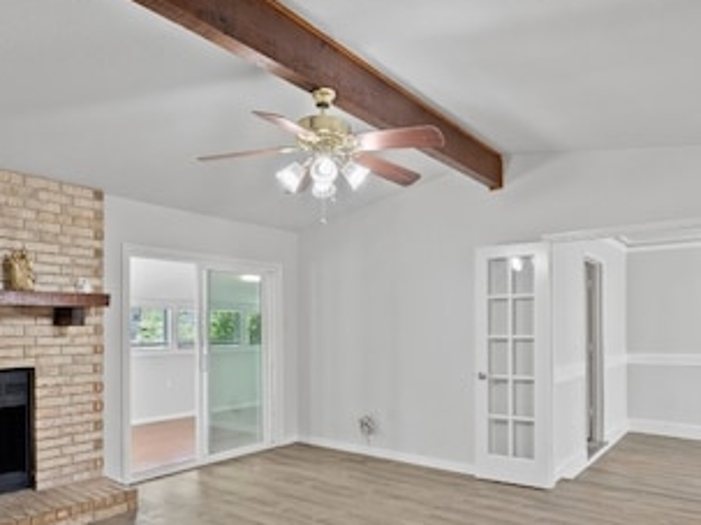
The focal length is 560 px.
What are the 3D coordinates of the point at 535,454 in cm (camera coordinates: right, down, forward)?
(158, 167, 470)

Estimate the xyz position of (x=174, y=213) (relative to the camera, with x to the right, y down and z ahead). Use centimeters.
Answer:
(-166, -41, 536)

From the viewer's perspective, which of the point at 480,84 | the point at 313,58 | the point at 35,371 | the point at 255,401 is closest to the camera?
the point at 313,58

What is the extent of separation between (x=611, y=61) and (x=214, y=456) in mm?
4689

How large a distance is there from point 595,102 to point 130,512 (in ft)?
13.8

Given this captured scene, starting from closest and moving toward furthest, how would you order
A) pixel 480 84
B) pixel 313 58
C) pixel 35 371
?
pixel 313 58 < pixel 480 84 < pixel 35 371

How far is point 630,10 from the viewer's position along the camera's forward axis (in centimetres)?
257

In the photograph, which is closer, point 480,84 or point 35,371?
point 480,84

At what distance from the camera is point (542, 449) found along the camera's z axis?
183 inches

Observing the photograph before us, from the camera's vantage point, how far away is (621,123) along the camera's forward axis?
404 cm

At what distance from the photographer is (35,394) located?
4.10 metres

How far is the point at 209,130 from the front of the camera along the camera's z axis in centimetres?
403

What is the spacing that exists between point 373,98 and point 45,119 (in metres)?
2.02

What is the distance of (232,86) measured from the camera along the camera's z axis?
3471mm

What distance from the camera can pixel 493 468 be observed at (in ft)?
16.1

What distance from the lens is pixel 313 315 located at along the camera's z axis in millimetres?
6512

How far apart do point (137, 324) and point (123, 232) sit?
3322 mm

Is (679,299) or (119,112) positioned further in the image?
(679,299)

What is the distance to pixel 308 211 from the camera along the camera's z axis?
6013 mm

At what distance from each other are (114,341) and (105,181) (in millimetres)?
1316

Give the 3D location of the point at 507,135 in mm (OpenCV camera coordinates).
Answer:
(1179, -914, 4539)

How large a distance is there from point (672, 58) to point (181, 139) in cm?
297
